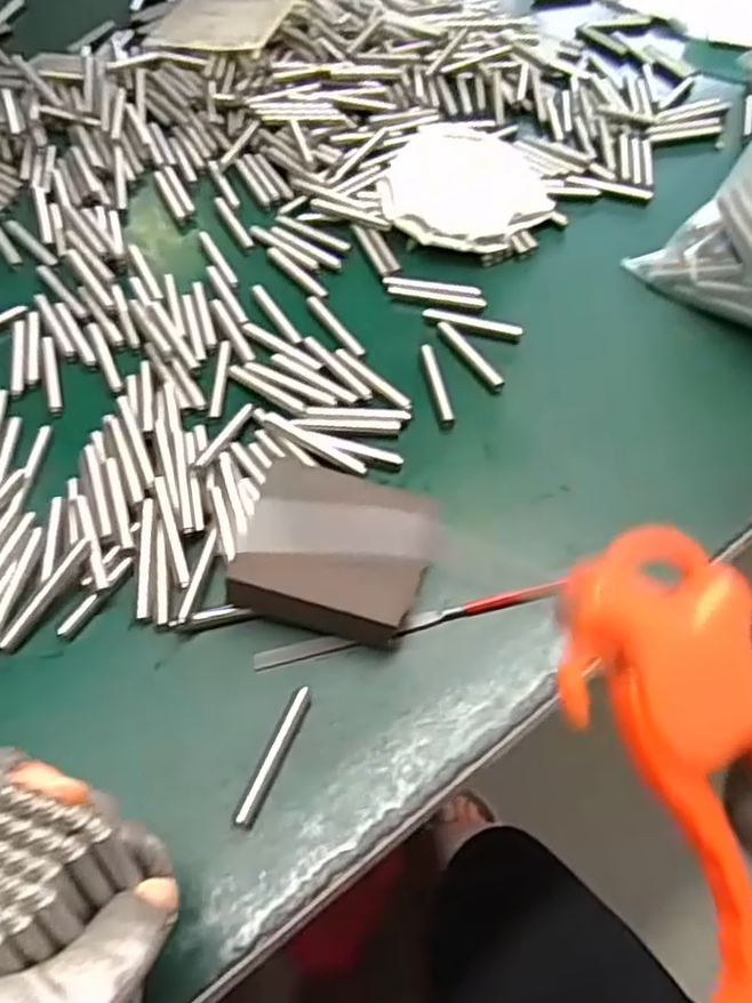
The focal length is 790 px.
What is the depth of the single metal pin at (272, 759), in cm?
32.1
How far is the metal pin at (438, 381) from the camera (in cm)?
43.8
